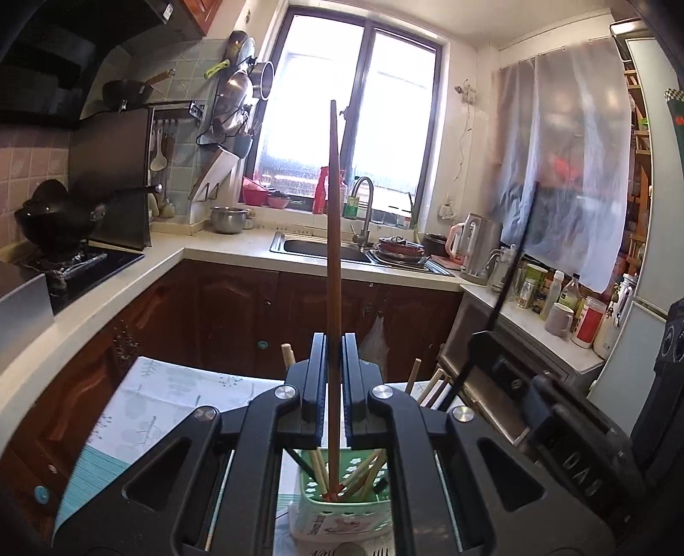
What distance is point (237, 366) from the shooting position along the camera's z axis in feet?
3.470

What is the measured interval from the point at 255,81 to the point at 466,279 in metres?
1.453

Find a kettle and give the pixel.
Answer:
(475, 248)

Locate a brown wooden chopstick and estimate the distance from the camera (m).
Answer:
[334, 240], 0.127 m

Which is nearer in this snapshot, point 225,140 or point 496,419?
point 496,419

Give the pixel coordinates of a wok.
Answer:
(56, 218)

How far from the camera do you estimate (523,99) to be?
1.177 metres

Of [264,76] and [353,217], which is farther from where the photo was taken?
[353,217]

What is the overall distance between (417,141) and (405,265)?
100.3cm

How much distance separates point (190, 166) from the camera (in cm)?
89.9

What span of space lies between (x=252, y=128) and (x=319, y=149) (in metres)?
0.464

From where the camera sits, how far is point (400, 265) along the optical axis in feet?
4.287

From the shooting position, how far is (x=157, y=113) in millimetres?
719

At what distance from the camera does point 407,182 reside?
5.839 ft

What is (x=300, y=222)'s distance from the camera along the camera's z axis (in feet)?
5.015

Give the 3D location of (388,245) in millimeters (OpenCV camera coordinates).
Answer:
(278, -142, 1401)

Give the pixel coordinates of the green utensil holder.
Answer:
(342,511)

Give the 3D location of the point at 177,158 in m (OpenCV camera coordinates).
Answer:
(-0.650, -0.463, 0.868)

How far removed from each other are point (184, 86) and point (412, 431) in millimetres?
1201

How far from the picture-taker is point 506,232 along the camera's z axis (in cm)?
130.9

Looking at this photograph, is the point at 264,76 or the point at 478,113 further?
the point at 478,113
